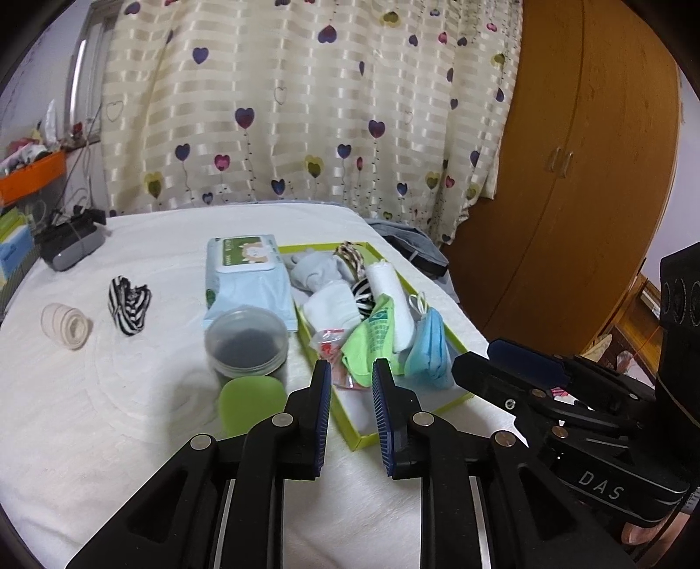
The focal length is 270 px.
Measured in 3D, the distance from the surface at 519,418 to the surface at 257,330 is 0.190 m.
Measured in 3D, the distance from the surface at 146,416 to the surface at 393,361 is 0.249 m.
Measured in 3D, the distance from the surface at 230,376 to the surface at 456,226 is 1.047 m.
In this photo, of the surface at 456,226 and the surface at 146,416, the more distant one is the surface at 456,226.
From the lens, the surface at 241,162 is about 0.653 m away.
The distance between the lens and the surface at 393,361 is 0.270 m.
